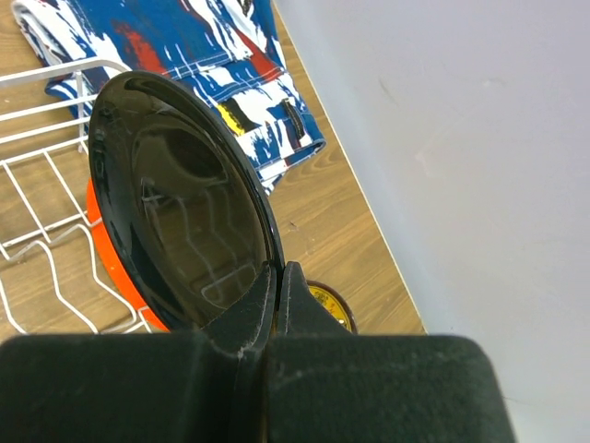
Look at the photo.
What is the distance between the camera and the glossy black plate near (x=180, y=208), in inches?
7.5 inches, roughly.
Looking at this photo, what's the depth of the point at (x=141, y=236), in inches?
Its depth is about 8.3 inches.
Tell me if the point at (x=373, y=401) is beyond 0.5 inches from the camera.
Yes.
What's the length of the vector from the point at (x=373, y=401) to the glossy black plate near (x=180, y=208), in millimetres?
I get 175 millimetres.
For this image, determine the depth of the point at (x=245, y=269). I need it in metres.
Depth: 0.178 metres.
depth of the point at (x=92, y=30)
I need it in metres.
About 0.318 metres from the camera.
